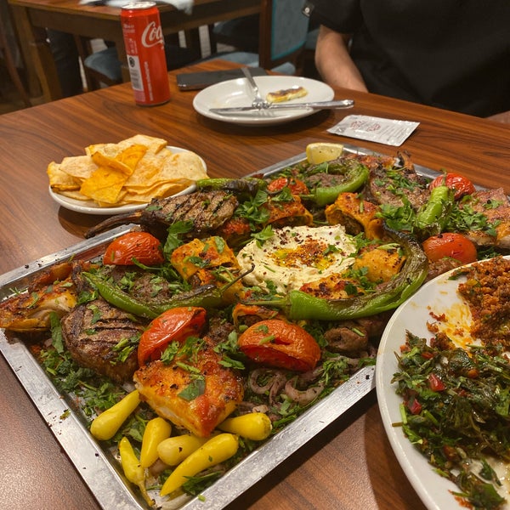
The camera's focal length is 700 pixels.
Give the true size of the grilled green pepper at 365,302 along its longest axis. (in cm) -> 15.1 cm
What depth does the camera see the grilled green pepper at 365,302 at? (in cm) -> 59.0 cm
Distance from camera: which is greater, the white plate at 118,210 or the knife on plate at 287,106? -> The knife on plate
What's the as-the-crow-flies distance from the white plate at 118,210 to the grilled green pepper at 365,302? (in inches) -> 12.2 in
